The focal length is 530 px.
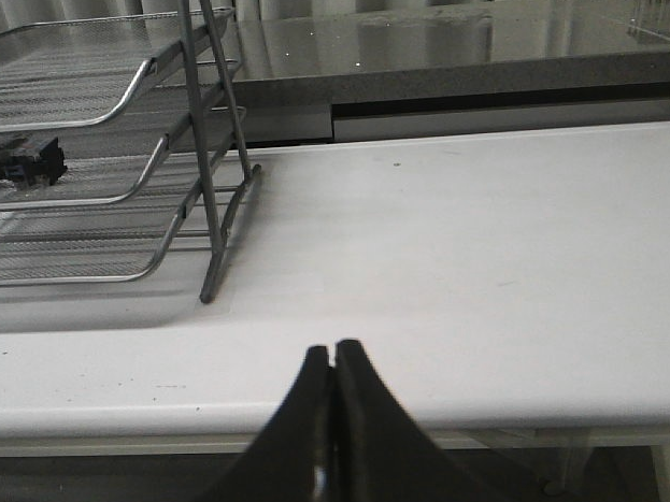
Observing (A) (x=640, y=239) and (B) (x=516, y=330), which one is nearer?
(B) (x=516, y=330)

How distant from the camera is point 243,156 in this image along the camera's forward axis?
23.25 inches

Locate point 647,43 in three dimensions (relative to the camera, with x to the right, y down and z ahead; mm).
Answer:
(407, -270, 694)

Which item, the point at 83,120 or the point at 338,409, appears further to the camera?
the point at 83,120

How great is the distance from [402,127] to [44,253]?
456mm

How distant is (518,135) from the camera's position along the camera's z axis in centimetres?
69.5

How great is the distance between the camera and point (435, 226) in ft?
1.691

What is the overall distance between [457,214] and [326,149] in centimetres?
23.8

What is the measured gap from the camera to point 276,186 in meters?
0.617

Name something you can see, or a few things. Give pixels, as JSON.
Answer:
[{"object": "rack", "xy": [97, 101]}]

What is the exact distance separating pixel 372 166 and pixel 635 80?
13.72 inches

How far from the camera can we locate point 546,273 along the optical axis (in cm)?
43.6

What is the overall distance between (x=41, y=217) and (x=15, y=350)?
0.218 m

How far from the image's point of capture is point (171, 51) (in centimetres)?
39.2

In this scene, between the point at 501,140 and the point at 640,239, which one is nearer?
the point at 640,239

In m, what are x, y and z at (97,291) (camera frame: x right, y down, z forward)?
(-0.205, 0.035, 0.458)

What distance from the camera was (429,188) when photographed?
0.586 metres

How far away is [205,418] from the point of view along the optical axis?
1.108ft
